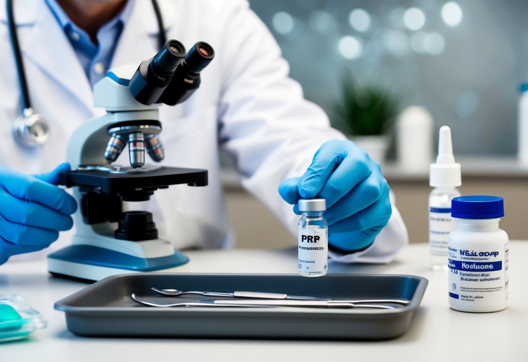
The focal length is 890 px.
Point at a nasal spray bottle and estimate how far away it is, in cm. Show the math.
Location: (442, 199)
Endpoints: (437, 269), (448, 126)
Size in the image = sqrt((448 - 437)^2 + (269 - 126)^2) = 143 px
Actual size ≈ 15.0 cm
Depth = focal length * actual size / size in the image = 890 * 15.0 / 143 = 93.4 cm
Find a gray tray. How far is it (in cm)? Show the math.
Location: (242, 323)
Endpoints: (55, 307), (419, 302)
Size in the image = sqrt((419 - 55)^2 + (307 - 302)^2) = 364 px
Actual size ≈ 30.7 cm
Depth = focal length * actual size / size in the image = 890 * 30.7 / 364 = 75.1 cm
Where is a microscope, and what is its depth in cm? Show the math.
Location: (130, 183)
Endpoints: (94, 280), (166, 41)
Size in the image = sqrt((166 - 94)^2 + (280 - 41)^2) = 250 px
Actual size ≈ 26.6 cm
Depth = focal length * actual size / size in the image = 890 * 26.6 / 250 = 94.7 cm
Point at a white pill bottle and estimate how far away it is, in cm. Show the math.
Location: (478, 256)
Endpoints: (476, 196), (479, 312)
Size in the image = sqrt((479 - 476)^2 + (312 - 196)^2) = 116 px
Actual size ≈ 10.2 cm
Depth = focal length * actual size / size in the image = 890 * 10.2 / 116 = 78.3 cm
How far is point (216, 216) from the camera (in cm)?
126.3
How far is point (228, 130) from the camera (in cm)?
126.9
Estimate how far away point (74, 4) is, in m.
1.213
